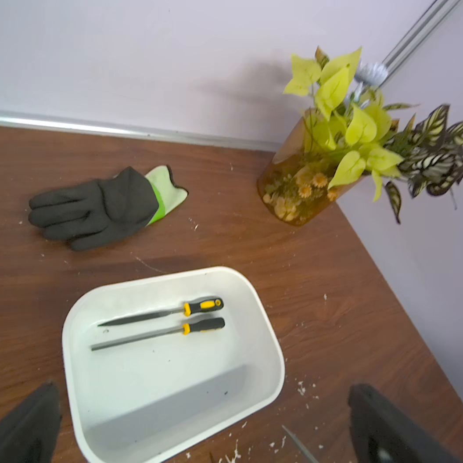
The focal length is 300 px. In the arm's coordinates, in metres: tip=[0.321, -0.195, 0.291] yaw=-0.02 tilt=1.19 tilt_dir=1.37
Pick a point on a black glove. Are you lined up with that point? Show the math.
Black glove: pixel (90, 215)
Where the gripper would land, going straight down: (92, 446)
Error right in the picture ≈ -0.052 m
Error up in the picture ≈ 0.246 m
Picture right, in the arm's axes = (cos(yaw), sin(yaw)) = (cos(-0.02), sin(-0.02)) = (1.000, -0.020)
Picture up, in the arm's axes = (-sin(yaw), cos(yaw)) = (0.020, 1.000)
Move = error right * picture right + error up * picture up = -0.052 * (1.000, -0.020) + 0.246 * (0.020, 1.000) = (-0.047, 0.247) m
New position = tip + move = (0.321, -0.195) + (-0.047, 0.247) = (0.274, 0.052) m
Distance to move = sqrt((-0.047)^2 + 0.247^2) = 0.251 m
Lined up (within 0.02 m)? 0.251 >= 0.02, so no
